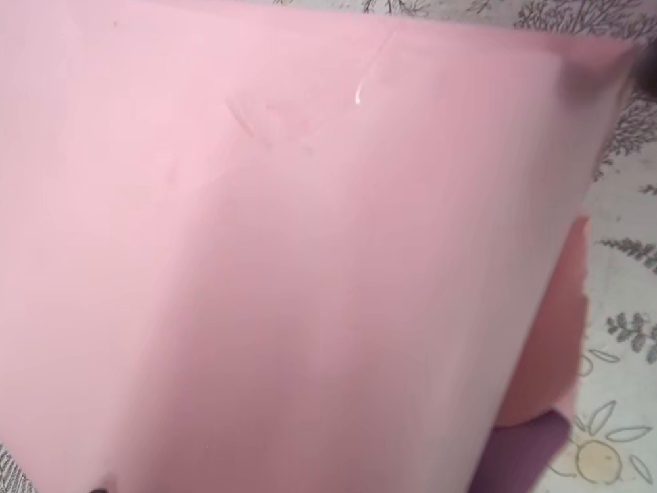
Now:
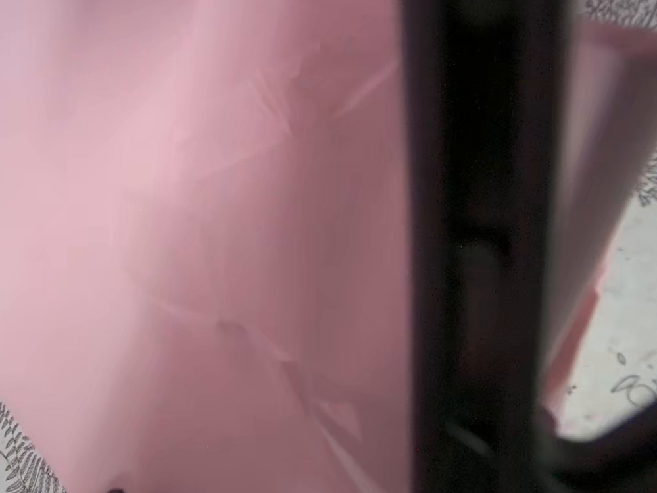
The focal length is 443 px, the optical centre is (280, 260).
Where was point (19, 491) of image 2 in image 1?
out of view
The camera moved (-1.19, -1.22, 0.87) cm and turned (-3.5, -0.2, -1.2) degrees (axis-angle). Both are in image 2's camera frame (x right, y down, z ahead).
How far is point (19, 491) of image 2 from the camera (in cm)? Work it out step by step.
Match in image 1: out of view, so can't triangulate
Depth ≈ 22.8 cm
